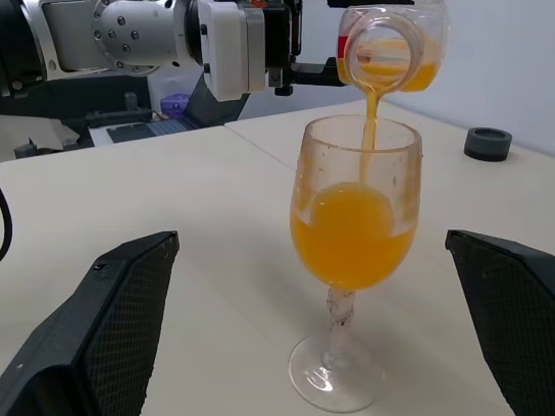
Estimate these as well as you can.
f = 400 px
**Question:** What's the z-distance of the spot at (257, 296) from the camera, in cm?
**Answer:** 33.8 cm from the camera.

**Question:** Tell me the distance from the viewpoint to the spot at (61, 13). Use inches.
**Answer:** I'd say 10.1 in.

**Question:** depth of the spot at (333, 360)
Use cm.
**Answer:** About 28.0 cm from the camera.

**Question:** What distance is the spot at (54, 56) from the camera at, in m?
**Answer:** About 0.267 m from the camera.

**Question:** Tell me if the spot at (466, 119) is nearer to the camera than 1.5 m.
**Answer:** Yes.

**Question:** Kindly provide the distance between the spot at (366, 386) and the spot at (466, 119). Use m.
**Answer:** ~0.602 m

